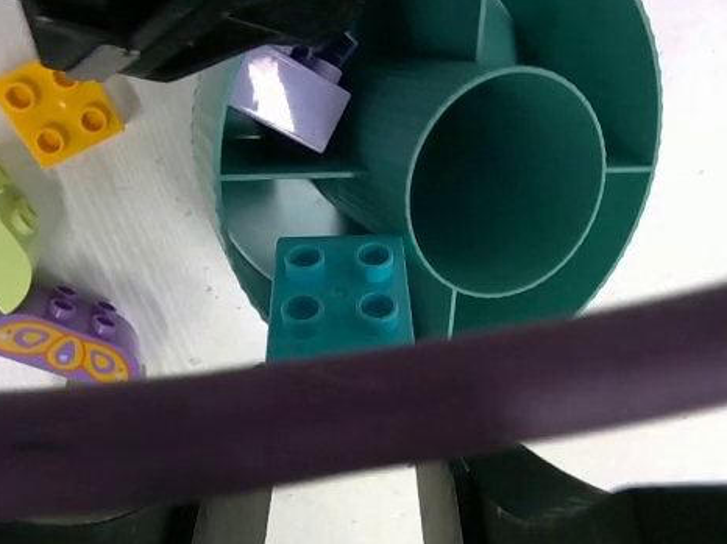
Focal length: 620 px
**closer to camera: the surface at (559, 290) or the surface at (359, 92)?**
The surface at (359, 92).

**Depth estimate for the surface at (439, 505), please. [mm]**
89mm.

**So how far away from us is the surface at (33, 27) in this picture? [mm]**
78mm.

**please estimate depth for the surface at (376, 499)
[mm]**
343mm.

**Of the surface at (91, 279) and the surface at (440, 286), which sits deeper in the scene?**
The surface at (91, 279).

